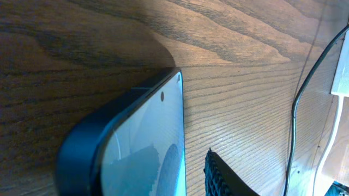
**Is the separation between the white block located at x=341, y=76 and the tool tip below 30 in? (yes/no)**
Yes.

